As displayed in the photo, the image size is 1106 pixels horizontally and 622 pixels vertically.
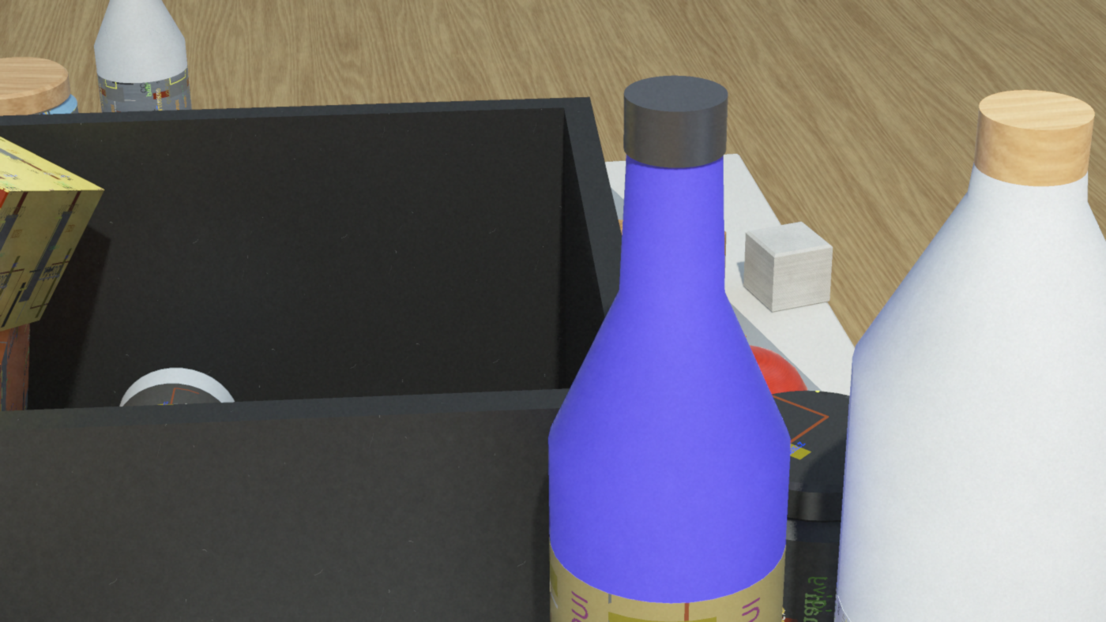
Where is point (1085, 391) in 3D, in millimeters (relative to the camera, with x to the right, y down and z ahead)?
(141, 21, 516)

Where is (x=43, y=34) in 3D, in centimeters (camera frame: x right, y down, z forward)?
(-101.7, -55.3, 388.8)

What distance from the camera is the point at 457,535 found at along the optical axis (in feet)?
2.233

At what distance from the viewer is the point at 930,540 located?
53.7cm

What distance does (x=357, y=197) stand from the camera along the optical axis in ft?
3.055

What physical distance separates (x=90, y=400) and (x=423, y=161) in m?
0.210

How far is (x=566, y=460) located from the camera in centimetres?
59.5

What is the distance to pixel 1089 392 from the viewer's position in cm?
51.6

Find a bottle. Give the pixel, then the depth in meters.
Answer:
(670, 403), 0.576 meters

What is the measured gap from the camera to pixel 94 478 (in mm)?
661

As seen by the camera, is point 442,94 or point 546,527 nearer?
point 546,527

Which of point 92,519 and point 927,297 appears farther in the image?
point 92,519

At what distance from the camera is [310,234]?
93.8cm

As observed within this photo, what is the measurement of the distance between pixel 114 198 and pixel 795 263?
1.259 feet

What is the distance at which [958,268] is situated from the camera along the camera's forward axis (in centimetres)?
52.4

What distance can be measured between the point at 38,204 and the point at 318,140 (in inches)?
7.08

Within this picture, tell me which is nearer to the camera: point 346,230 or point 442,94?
point 346,230

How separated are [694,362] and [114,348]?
0.461 metres
